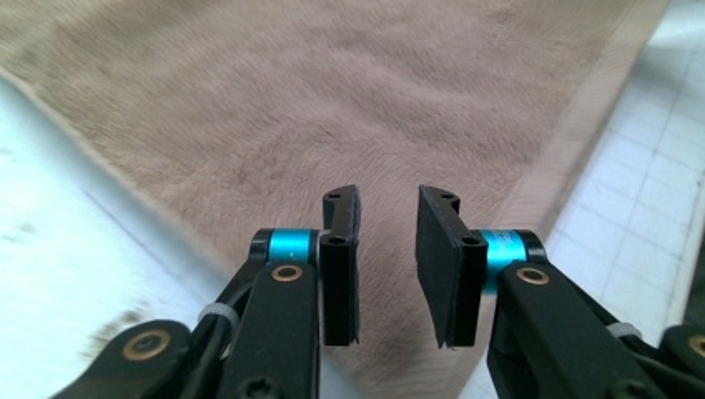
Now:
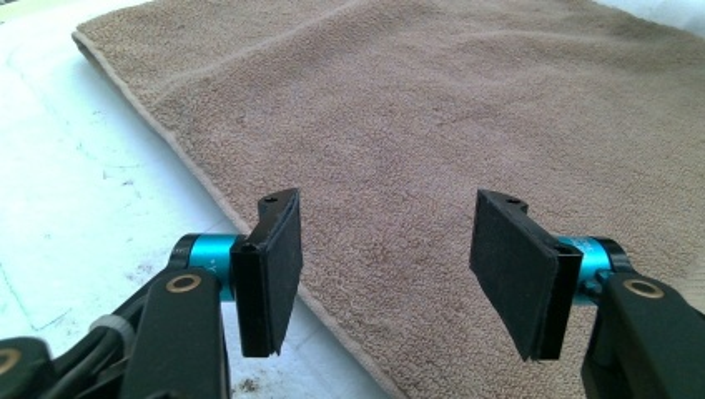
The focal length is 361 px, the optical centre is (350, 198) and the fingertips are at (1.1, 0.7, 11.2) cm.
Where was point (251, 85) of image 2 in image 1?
[115, 32]
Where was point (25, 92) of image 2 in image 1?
out of view
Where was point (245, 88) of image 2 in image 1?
[108, 37]
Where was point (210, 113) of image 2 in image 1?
[70, 63]
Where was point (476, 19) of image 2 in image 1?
out of view
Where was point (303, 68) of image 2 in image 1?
[173, 13]
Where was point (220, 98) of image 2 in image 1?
[82, 49]
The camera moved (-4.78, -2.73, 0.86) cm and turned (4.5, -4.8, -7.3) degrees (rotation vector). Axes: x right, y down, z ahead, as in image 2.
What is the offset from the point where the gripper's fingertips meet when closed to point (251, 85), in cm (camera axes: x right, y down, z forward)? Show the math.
Match in image 1: (115, 32)
Lens distortion: small
With the camera's turn undone = (115, 32) rotated by (-4.5, 4.8, 7.3) degrees = (182, 48)
Disparity in x = 182 - 251 = -69 px
Pixels from centre = 182 - 350 = -168 px
Depth = (focal length * move right - pixels from centre * move ahead) / disparity = (361 * (-4.78) - (-168) * 0.86) / (-69) = (-1725.58 - (-144.48)) / (-69) = -1581.1 / (-69) = 22.9 cm
Right of the camera = (x - centre x) * depth / focal length = (251 - 350) * 22.9 / 361 = -6.3 cm
Down from the camera = (y - centre y) * depth / focal length = (85 - 198) * 22.9 / 361 = -7.2 cm
From the fingertips = (right, down, depth) - fingertips = (-6.3, -7.2, 22.9) - (1.1, 0.7, 11.2) = (-7.4, -7.9, 11.7) cm
If I closed now, would that point be between the fingertips? no
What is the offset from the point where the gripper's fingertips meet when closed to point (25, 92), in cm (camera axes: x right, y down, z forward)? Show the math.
Match in image 1: out of view, so can't triangulate
Estimated depth: about 22.6 cm
Right of the camera: about -20.6 cm
Down from the camera: about -6.7 cm
From the fingertips = (right, down, depth) - fingertips = (-20.6, -6.7, 22.6) - (1.1, 0.7, 11.2) = (-21.7, -7.4, 11.4) cm
If I closed now, would that point be between the fingertips? no
